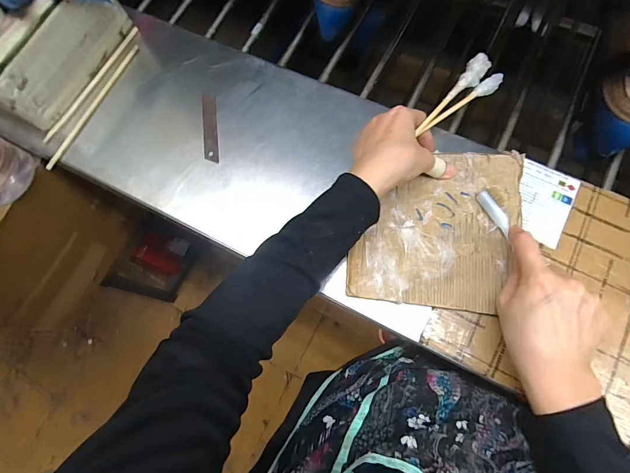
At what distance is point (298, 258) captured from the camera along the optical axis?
0.298 metres

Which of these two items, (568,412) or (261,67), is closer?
(568,412)

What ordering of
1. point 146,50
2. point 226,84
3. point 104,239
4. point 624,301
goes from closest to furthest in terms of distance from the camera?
point 624,301 < point 226,84 < point 146,50 < point 104,239

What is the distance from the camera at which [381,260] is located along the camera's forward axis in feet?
1.205

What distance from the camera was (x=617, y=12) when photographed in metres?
0.429

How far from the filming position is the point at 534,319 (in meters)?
0.285

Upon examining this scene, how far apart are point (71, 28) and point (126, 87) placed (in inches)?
4.13

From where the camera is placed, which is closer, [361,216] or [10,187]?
[361,216]

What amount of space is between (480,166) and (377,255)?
0.154 meters

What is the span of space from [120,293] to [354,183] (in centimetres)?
113.9

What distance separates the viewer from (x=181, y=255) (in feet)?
3.700

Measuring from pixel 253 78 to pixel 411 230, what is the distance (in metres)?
0.276

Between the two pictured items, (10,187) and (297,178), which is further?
(10,187)

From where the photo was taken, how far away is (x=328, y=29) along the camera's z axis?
0.490 m

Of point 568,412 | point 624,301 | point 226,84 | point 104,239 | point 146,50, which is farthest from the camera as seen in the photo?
point 104,239

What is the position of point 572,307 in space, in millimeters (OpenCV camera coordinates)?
(203, 56, 281)

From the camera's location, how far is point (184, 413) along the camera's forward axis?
0.216 m

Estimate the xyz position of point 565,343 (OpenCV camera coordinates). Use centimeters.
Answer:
(19.5, 8.3, 27.7)

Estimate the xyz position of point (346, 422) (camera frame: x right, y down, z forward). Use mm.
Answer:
(31, 184, 351)

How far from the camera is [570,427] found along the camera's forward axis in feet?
0.864

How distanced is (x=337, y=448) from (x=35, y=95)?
0.522m

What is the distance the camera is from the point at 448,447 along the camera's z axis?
34.5 centimetres

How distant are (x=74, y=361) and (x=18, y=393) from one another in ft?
0.601
